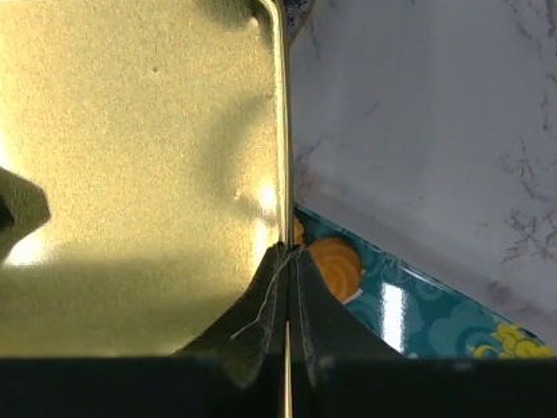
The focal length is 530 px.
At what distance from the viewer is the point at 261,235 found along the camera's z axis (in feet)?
0.525

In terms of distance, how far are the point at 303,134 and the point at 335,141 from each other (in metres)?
0.025

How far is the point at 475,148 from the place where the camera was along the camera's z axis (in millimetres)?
285

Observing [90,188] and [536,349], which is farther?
[536,349]

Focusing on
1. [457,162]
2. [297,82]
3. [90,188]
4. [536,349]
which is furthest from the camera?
[297,82]

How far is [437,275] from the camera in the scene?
305 millimetres

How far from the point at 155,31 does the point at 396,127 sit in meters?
0.194

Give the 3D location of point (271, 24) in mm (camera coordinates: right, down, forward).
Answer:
(-2, -50, 140)

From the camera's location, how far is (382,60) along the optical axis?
31.1cm

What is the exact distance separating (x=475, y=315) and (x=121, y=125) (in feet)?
0.729

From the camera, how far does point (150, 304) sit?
176mm

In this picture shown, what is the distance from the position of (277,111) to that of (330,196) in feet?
0.653

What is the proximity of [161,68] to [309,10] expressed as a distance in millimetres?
211

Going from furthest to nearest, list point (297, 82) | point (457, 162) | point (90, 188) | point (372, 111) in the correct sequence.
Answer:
point (297, 82), point (372, 111), point (457, 162), point (90, 188)

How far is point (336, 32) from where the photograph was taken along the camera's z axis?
0.327 metres

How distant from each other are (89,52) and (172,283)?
0.247 feet

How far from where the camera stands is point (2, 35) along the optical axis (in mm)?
158

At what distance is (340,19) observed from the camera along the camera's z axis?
0.324 meters

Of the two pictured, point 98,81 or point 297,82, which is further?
point 297,82

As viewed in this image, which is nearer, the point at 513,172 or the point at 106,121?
the point at 106,121

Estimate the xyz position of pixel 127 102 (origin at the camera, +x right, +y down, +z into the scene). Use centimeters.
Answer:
(-4.5, -3.2, 15.6)

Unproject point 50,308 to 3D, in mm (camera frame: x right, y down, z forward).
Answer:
(-79, 34, 185)

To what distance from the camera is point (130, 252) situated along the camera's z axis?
0.561ft
